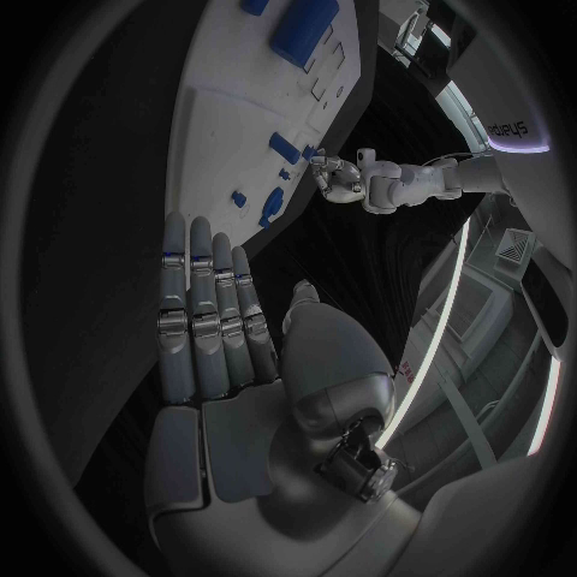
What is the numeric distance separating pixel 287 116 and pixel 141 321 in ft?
0.915

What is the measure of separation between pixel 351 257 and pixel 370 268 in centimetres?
16.1

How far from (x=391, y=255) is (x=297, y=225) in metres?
0.777

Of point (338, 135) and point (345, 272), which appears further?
point (345, 272)

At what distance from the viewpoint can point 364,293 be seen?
0.962 m

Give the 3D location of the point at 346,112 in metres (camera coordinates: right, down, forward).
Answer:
(0.190, -0.428, 0.361)

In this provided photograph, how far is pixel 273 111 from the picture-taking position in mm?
131

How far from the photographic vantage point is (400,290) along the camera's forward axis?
113.2 centimetres

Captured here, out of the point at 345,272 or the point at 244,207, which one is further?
the point at 345,272

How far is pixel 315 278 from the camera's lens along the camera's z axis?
0.916m

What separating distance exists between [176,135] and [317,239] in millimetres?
893

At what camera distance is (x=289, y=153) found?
0.525ft

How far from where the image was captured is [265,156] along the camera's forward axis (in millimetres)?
178

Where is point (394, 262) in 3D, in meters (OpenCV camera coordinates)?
(0.876, -0.159, 1.102)

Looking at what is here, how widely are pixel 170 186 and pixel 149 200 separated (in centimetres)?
1.9

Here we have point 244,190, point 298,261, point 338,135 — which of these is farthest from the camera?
point 298,261

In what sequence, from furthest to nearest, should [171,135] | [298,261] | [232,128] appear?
1. [298,261]
2. [232,128]
3. [171,135]

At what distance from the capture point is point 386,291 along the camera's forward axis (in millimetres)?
1034

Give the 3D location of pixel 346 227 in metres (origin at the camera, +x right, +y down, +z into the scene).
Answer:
(0.392, -0.301, 0.945)

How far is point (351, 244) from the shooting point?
0.946 metres

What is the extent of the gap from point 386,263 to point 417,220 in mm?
633

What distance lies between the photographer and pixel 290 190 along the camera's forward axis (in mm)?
398

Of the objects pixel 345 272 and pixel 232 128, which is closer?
pixel 232 128
